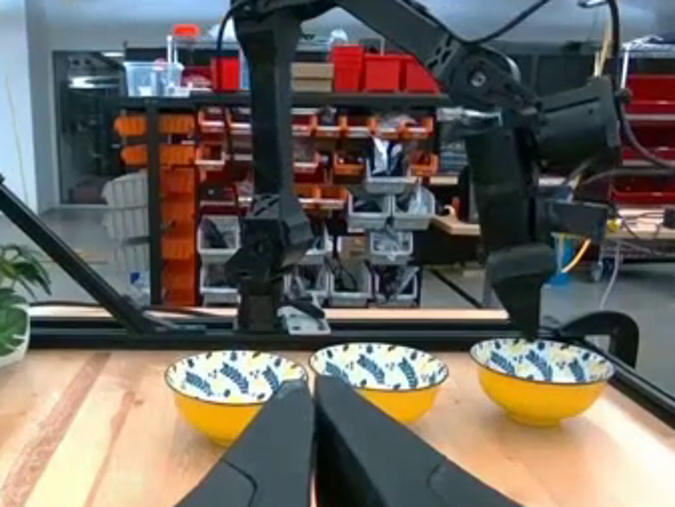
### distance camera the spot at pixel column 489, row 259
0.63 meters

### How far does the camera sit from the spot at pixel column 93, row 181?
5.26 meters

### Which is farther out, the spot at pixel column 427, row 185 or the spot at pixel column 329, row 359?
the spot at pixel column 427, row 185

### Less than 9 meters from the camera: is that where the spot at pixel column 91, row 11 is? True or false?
true

